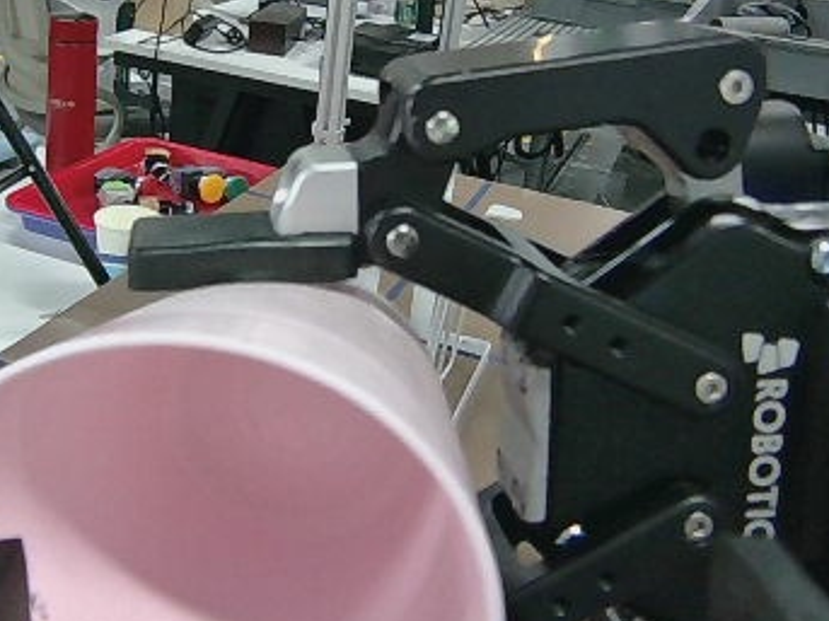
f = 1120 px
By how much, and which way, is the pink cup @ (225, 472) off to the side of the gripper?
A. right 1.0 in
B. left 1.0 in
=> B. left 1.0 in
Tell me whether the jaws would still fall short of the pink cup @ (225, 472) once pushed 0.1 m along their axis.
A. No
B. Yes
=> A. No
